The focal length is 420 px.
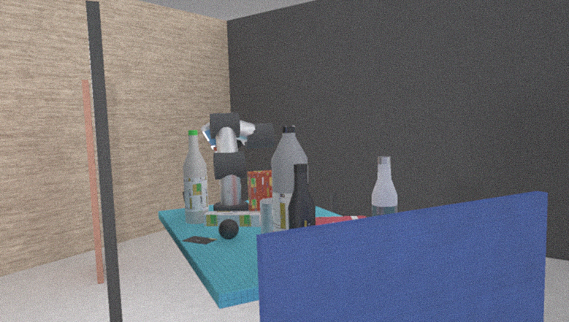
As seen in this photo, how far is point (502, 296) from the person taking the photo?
2.390 ft

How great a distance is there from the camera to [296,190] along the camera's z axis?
891mm

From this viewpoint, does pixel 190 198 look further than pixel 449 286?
Yes

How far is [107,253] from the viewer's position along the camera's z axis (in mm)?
697

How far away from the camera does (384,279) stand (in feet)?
2.02

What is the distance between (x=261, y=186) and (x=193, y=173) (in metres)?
0.22

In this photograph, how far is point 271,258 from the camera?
0.54 metres

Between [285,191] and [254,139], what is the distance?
0.61 meters

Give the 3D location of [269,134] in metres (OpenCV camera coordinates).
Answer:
(-0.055, -0.099, 1.565)

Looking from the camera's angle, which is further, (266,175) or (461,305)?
(266,175)

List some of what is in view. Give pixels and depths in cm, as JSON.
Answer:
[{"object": "card", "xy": [199, 239], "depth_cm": 115.9}, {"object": "bottle", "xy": [195, 182], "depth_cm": 132.5}, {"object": "ball", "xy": [228, 228], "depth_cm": 112.9}]

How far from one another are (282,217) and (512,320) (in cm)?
49.9

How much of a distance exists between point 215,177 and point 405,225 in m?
0.90

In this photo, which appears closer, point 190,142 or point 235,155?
point 190,142

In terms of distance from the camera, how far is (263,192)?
52.85 inches

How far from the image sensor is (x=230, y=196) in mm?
1435

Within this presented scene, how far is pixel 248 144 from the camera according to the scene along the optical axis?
1559 mm

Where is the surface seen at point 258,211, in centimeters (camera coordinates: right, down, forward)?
(-8.5, 16.3, 134.4)
